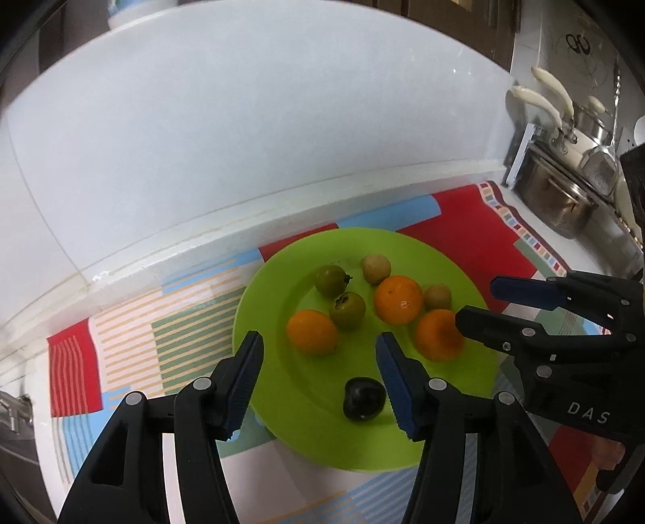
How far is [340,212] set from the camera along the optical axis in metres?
0.26

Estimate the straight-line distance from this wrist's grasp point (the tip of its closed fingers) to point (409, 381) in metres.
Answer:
0.06

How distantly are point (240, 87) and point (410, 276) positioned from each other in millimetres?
221

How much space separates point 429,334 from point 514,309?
0.15 meters

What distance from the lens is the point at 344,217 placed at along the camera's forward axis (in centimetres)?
26.7

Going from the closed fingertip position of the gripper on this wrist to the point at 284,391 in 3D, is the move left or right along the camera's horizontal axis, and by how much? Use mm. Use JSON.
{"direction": "left", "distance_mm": 24}

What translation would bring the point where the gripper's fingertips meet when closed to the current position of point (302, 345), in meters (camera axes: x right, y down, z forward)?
(-0.011, 0.014, 0.033)

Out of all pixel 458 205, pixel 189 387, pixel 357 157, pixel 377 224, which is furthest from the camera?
pixel 458 205

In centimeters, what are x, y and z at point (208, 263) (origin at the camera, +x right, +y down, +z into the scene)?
(-10.6, -1.0, 21.8)

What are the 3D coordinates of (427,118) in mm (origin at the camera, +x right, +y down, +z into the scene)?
(129, -186, 233)

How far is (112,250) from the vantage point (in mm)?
169

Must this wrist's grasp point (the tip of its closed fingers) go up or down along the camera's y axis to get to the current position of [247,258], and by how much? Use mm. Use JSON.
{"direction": "up", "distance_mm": 49}

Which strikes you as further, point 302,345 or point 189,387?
point 302,345

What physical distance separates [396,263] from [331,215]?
8.5 centimetres

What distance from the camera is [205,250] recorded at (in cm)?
21.0

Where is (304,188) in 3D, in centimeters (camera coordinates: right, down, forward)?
(-1.5, -8.4, 23.7)

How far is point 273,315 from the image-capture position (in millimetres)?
192

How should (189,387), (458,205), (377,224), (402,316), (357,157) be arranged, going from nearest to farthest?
(189,387)
(402,316)
(357,157)
(377,224)
(458,205)

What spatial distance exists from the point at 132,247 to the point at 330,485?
25.1cm

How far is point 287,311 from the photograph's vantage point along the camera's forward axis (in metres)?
0.20

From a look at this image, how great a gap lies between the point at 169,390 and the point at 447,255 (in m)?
0.31

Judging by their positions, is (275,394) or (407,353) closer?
(275,394)

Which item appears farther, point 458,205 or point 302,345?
point 458,205

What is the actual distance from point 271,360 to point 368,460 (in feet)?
0.32

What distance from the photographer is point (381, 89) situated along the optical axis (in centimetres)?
18.6

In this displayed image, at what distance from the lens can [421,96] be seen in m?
0.21

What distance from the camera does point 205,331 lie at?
191mm
